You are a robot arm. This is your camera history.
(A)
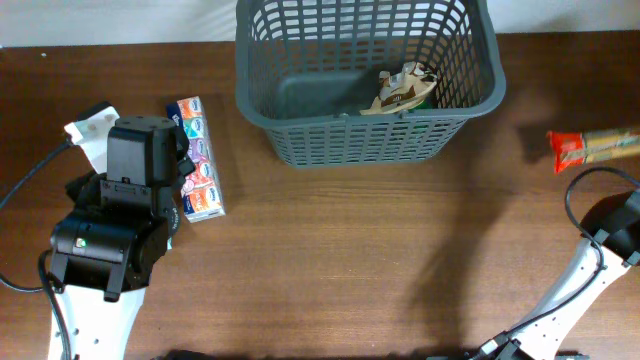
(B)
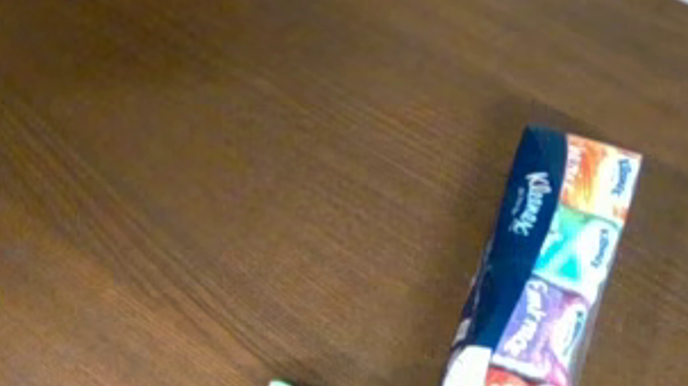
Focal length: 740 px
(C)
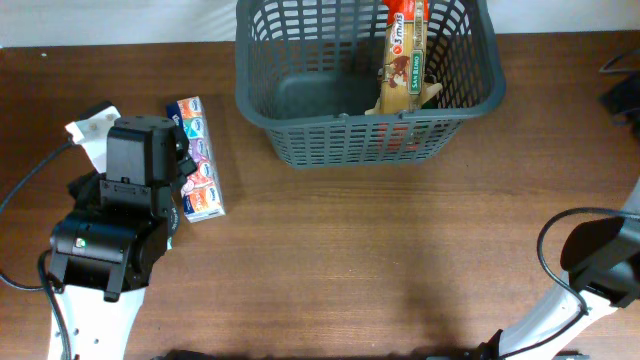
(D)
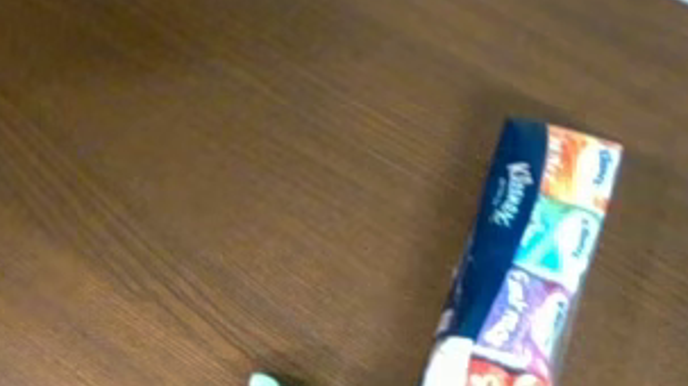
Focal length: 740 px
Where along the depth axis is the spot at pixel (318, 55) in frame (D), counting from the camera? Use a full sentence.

Judging by eye, the spot at pixel (318, 55) in frame (D) is 55.9 cm from the camera.

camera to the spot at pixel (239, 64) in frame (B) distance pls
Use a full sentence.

The estimated depth of the spot at pixel (239, 64) in frame (B) from the camera is 56.4 cm.

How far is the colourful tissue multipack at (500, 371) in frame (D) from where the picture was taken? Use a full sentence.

Judging by eye, the colourful tissue multipack at (500, 371) in frame (D) is 37.3 cm from the camera.

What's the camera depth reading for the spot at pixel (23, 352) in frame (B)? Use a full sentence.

Along the camera's viewing axis, the spot at pixel (23, 352) in frame (B) is 45.7 cm out.

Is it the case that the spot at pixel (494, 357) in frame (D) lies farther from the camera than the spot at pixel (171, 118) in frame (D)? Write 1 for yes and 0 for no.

0

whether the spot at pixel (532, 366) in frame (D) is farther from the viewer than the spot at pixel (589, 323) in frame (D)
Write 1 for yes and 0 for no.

0

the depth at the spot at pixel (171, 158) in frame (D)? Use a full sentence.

The depth at the spot at pixel (171, 158) in frame (D) is 51.8 cm.

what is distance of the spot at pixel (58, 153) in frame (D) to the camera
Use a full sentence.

Relative to the camera, the spot at pixel (58, 153) in frame (D) sits at a depth of 52.3 cm.

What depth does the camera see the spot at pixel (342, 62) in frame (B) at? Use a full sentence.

Relative to the camera, the spot at pixel (342, 62) in frame (B) sits at a depth of 56.1 cm.

